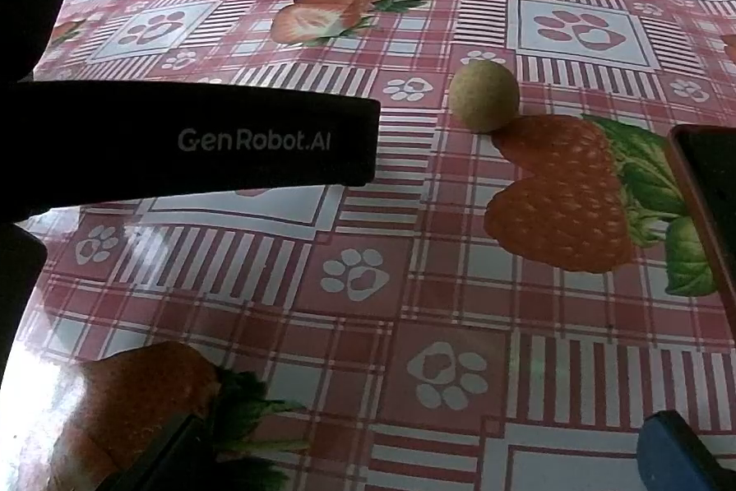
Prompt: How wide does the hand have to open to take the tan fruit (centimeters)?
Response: 2.5

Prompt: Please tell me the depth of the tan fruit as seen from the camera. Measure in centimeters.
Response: 16.0

